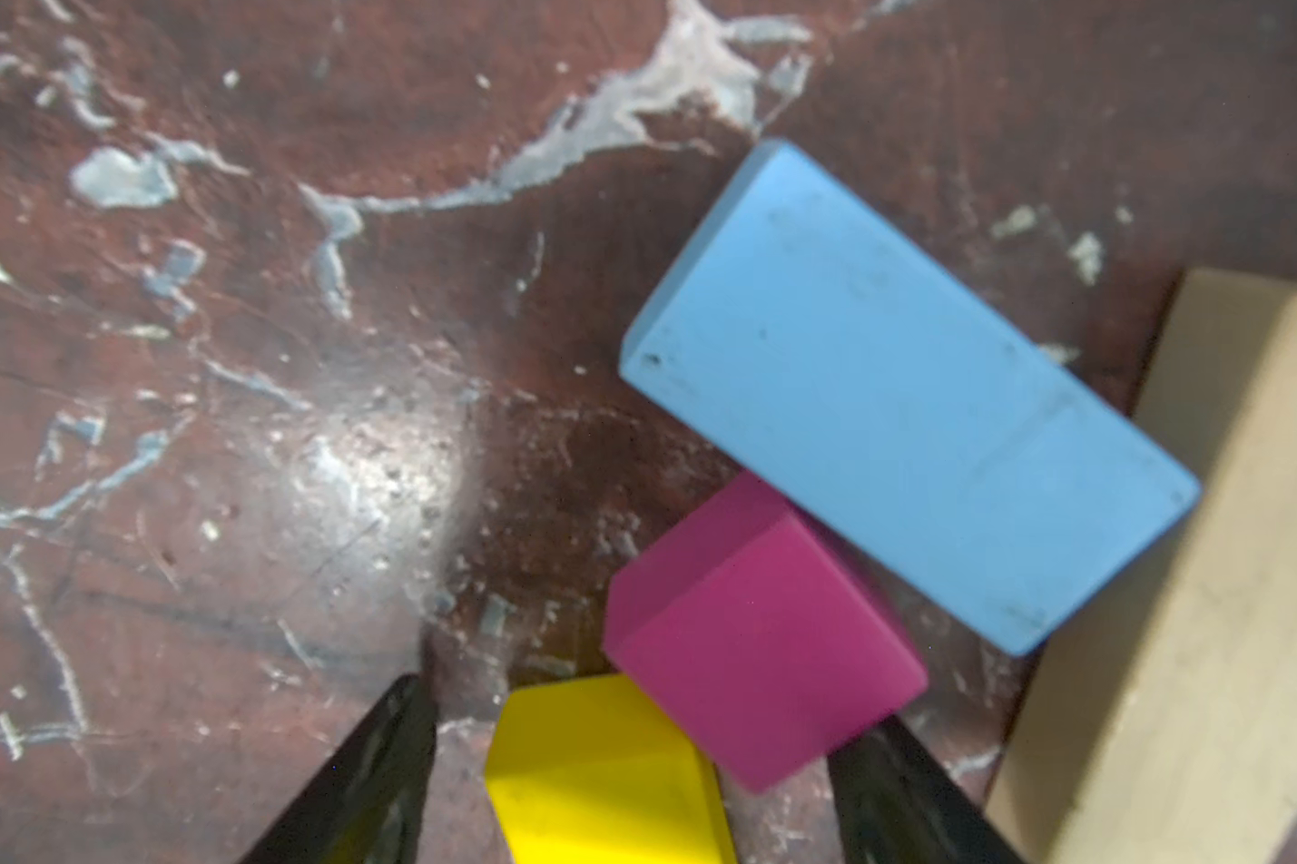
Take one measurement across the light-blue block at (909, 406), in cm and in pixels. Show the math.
Real size ≈ 2.8 cm
Edge pixels: (820, 518), (989, 307)
Size in pixels = √((989 − 820)² + (518 − 307)²) = 270 px
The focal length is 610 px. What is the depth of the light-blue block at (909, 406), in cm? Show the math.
Depth = focal length × real size / size in pixels = 610 × 2.8 / 270 = 6.3 cm
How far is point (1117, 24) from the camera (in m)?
0.069
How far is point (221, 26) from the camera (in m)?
0.072
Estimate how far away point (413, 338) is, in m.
0.082
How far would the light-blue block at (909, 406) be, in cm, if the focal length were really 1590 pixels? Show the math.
Depth = focal length × real size / size in pixels = 1590 × 2.8 / 270 = 16.5 cm
